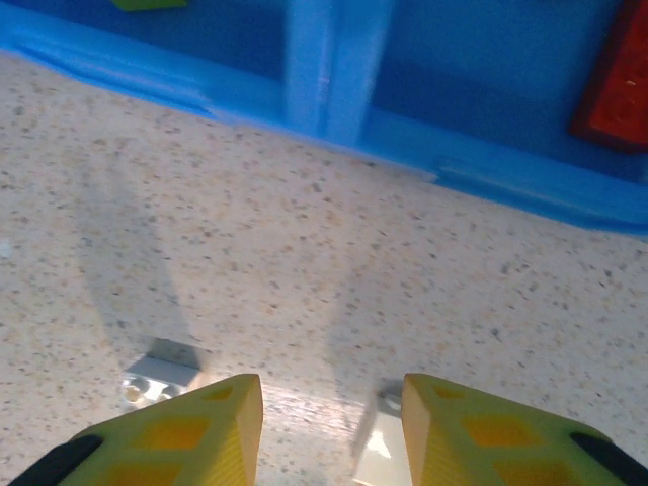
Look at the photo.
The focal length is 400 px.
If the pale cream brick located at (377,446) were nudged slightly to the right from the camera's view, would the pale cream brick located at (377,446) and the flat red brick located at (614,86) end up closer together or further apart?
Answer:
closer together
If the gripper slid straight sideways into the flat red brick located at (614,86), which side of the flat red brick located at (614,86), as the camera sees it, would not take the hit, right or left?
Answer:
right
